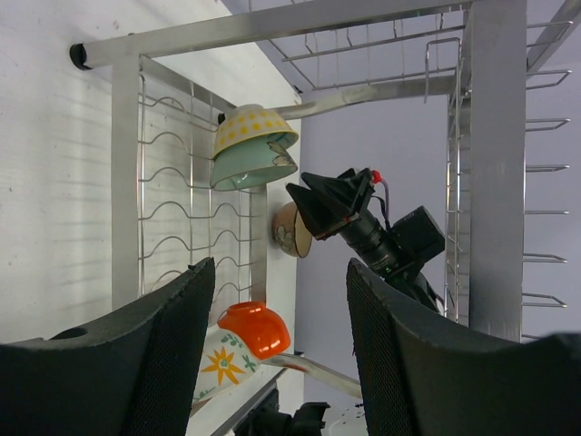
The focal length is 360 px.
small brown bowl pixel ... (290, 229)
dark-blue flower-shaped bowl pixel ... Dark-blue flower-shaped bowl not visible.
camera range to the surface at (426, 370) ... 2.4 in.
